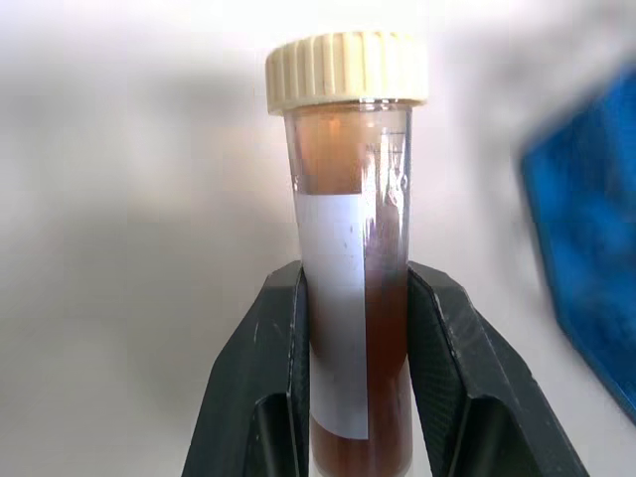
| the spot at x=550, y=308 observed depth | 164 mm |
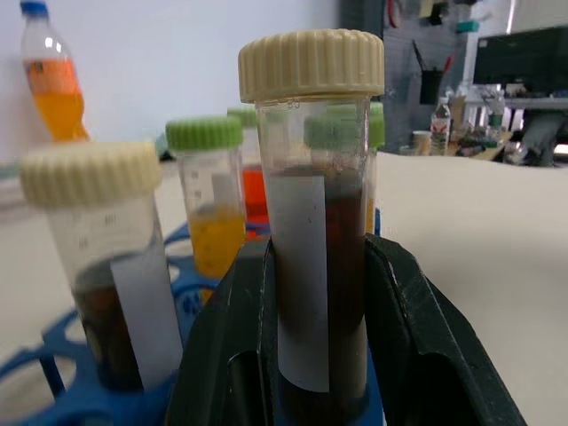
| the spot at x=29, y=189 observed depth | 87 mm |
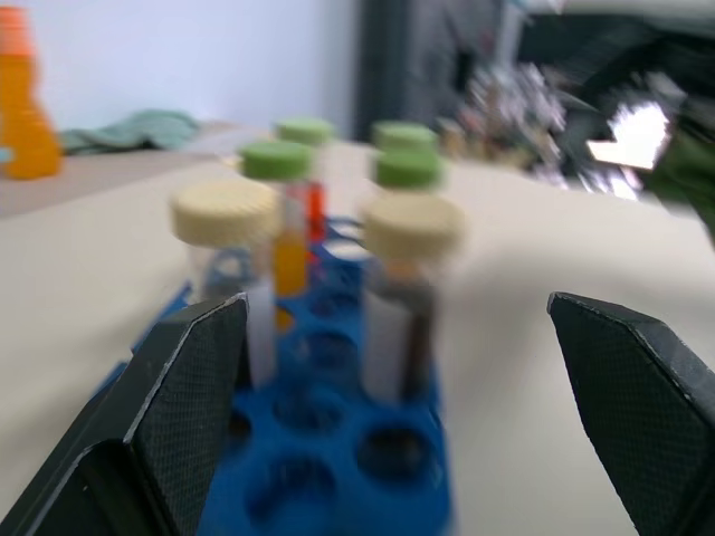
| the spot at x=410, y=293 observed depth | 155 mm |
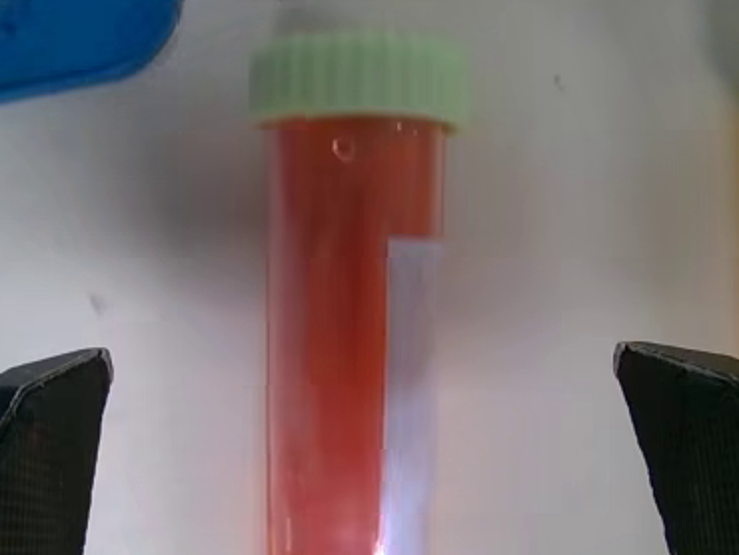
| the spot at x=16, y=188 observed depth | 145 mm |
